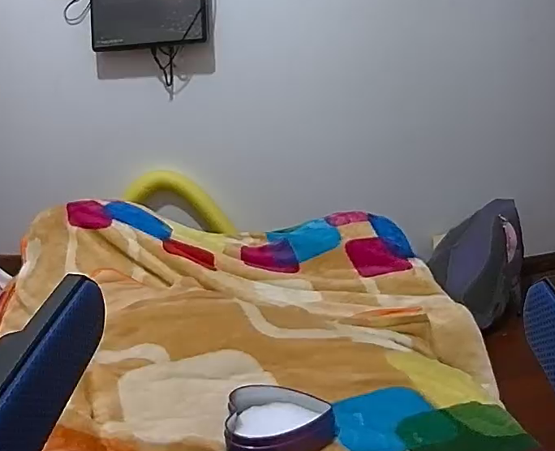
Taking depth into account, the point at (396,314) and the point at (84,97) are 1.335 m apart.
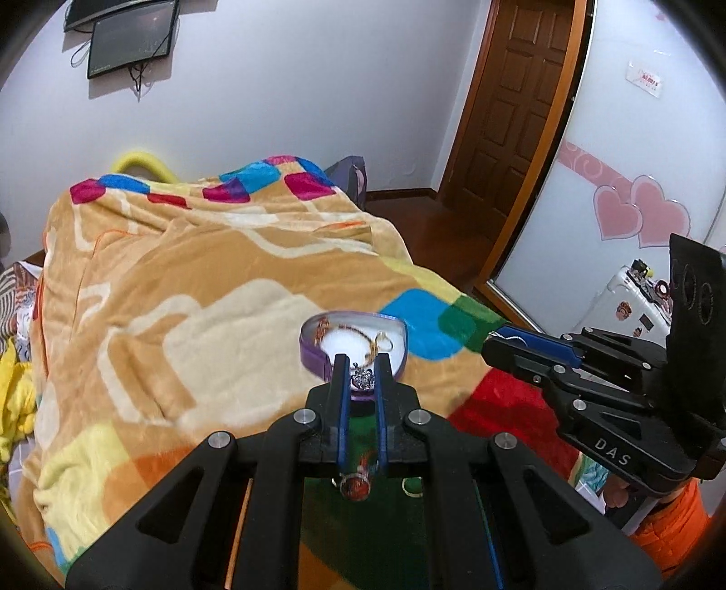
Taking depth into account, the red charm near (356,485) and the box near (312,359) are 0.113 m apart.
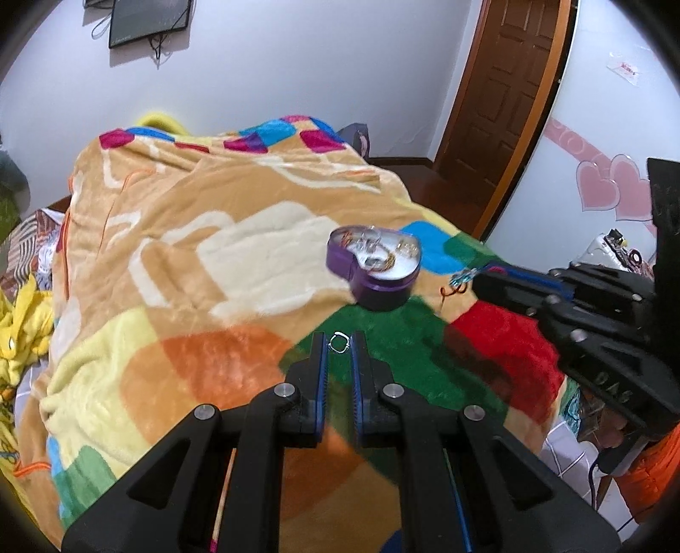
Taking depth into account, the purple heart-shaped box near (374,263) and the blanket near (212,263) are 0.165 m apart.
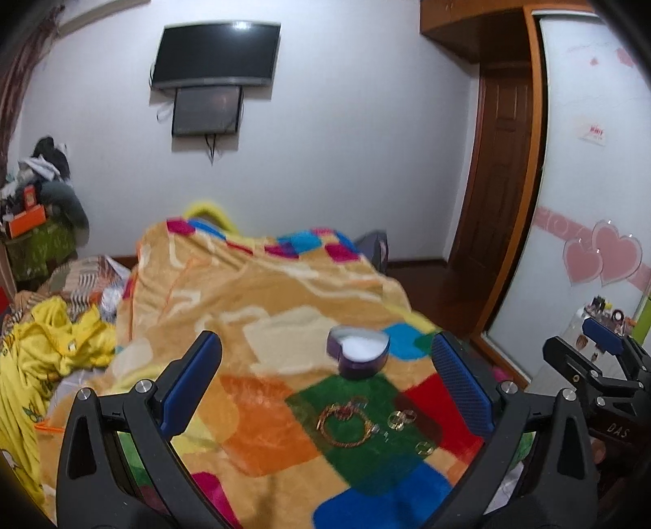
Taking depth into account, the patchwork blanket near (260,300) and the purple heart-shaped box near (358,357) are 0.226 m apart.
